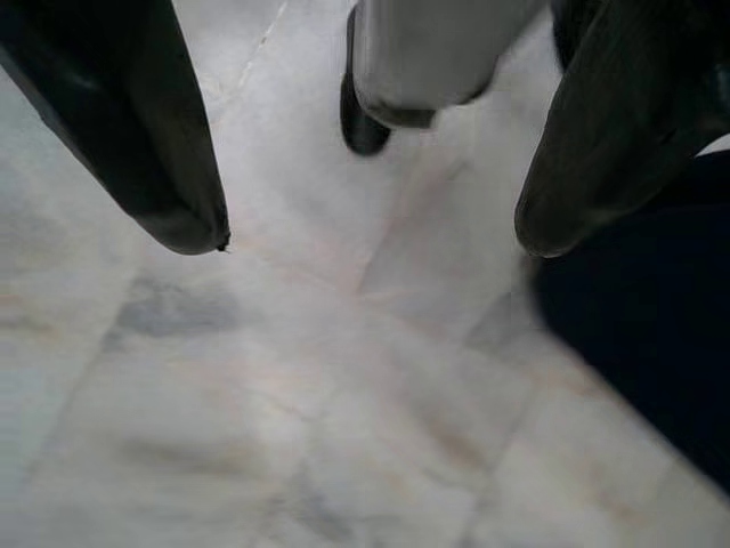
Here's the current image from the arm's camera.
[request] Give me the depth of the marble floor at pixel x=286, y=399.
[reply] 64 cm.
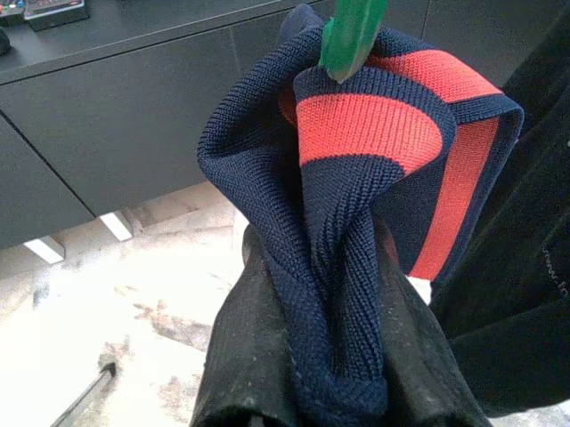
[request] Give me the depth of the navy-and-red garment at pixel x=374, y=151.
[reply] 6 cm.
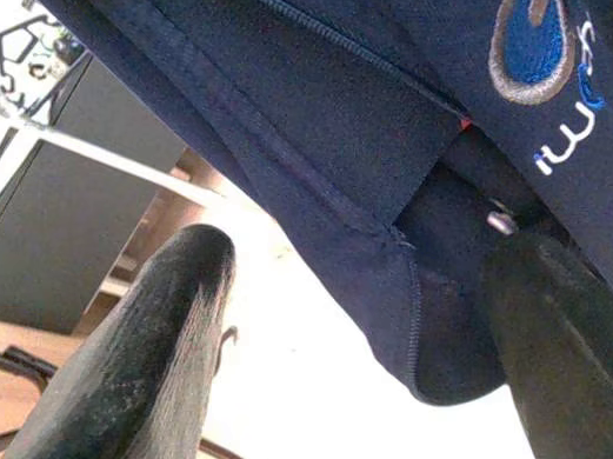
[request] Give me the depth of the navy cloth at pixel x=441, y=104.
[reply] 10 cm.
